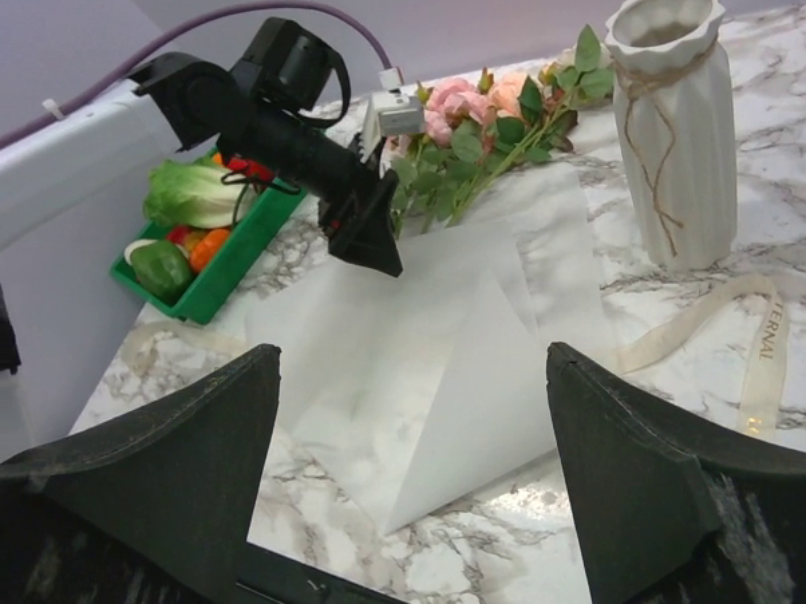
> lateral delta fingertips to the cream ribbon at x=766, y=363
A rough figure will do.
0.28 metres right.
> How far forward until the jaws are level with the cream ribbon at x=766, y=363? A rough figure will do.
0.14 metres.
